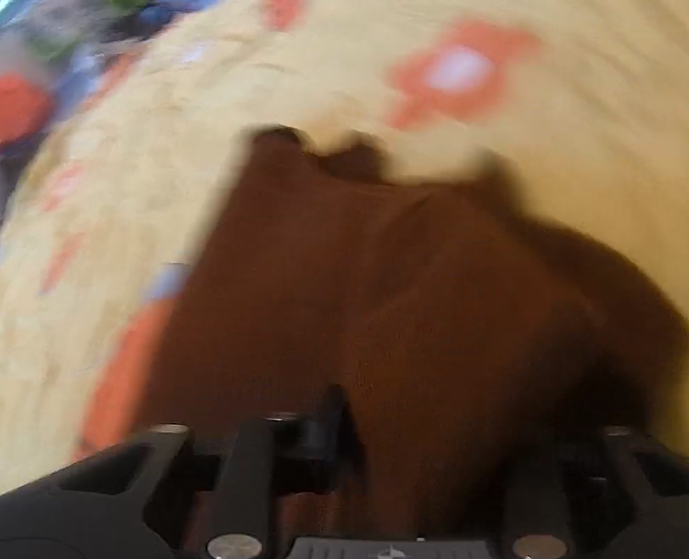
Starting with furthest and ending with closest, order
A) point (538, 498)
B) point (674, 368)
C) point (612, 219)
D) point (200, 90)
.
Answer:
1. point (200, 90)
2. point (612, 219)
3. point (674, 368)
4. point (538, 498)

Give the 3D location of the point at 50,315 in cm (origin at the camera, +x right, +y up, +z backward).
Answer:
(-29.2, -3.5, -45.6)

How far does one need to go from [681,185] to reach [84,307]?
1.429ft

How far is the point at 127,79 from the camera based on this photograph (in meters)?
0.767

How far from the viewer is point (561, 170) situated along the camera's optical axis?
20.6cm

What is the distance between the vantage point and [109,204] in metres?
0.492

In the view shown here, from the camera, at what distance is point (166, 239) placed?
1.233ft

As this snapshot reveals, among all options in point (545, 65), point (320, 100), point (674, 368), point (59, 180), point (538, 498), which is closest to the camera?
point (538, 498)

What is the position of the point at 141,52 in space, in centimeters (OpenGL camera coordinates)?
(-37.2, 40.4, -82.4)

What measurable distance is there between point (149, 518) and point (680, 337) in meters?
0.158

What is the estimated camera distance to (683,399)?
0.439ft

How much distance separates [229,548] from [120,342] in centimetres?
31.7

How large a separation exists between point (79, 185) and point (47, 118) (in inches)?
38.42

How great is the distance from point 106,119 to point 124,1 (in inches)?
89.41

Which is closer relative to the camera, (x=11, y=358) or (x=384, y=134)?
(x=384, y=134)

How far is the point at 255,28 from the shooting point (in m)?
0.534

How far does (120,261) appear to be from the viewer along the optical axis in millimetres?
408

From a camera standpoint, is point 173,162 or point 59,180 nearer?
point 173,162

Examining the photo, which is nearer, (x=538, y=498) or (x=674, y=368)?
(x=538, y=498)

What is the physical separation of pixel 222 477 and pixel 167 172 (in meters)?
0.410

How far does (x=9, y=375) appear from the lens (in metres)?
0.459

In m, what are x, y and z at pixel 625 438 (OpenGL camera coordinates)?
(0.050, -0.029, -0.081)

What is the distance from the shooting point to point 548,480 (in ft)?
0.234
